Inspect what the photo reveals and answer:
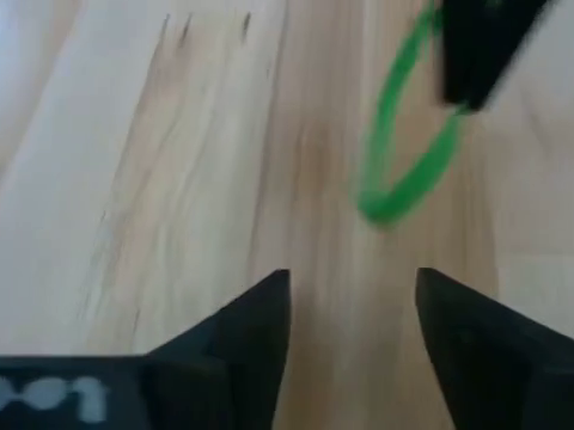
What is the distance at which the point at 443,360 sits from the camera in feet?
0.284

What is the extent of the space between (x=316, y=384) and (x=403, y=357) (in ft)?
0.085

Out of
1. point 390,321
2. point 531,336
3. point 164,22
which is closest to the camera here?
point 531,336

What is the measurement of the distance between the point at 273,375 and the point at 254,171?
0.246 ft

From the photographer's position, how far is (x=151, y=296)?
126mm

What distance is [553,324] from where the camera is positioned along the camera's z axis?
103 millimetres

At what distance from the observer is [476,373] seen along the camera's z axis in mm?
72

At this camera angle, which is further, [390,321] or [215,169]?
[215,169]

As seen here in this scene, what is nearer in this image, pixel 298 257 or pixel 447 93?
pixel 447 93

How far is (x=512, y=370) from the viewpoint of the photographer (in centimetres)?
6.1

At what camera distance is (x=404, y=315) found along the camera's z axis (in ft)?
0.365

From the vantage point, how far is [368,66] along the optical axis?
0.494ft

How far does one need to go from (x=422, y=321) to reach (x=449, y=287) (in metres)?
0.015

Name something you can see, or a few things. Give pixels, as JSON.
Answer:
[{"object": "band", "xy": [405, 143]}]

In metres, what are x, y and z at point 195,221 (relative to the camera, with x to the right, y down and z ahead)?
(-0.031, 0.002, 0.135)

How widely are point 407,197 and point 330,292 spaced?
0.040 meters

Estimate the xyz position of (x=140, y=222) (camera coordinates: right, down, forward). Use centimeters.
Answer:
(-5.0, 0.3, 13.8)

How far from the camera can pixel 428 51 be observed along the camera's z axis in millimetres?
149
